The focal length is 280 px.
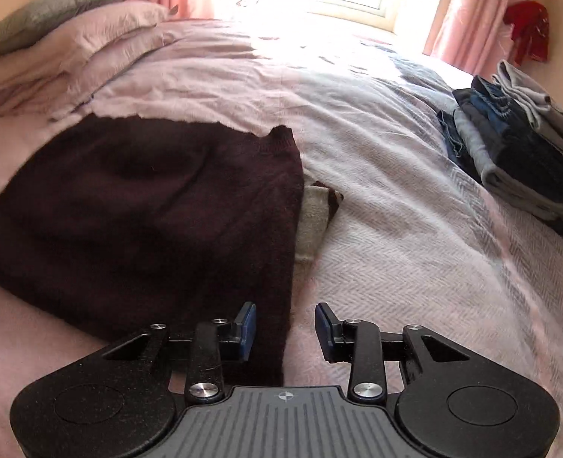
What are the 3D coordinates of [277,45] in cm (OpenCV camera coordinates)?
(-1.1, -52.6, 67.4)

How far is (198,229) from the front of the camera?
0.745 ft

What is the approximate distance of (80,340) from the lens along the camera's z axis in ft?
0.515

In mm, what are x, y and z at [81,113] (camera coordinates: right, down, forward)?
(-388, -232, 407)

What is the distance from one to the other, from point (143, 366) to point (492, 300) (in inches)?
11.82

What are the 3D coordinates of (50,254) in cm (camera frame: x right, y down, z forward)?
(-22.3, 2.1, 20.0)

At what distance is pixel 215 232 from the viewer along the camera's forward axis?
22.6 cm

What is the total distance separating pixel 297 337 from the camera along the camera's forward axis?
0.603ft

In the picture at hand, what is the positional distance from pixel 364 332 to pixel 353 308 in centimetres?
12.5

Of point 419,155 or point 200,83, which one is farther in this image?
point 200,83

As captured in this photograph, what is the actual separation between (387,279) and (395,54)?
3.003ft

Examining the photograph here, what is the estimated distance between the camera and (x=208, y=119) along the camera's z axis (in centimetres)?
36.7

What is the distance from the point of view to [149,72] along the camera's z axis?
0.506 m

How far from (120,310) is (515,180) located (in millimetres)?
531

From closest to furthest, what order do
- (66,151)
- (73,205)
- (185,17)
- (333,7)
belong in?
(73,205), (66,151), (185,17), (333,7)

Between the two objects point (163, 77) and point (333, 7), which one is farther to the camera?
point (333, 7)

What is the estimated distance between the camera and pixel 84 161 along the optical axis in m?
0.284

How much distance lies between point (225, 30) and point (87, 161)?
2.373ft

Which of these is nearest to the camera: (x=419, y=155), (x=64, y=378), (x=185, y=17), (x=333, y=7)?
(x=64, y=378)

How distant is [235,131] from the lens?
34.0 centimetres

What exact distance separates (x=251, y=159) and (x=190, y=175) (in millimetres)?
70

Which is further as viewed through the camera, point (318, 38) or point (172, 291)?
point (318, 38)

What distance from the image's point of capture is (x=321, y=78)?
0.510 m
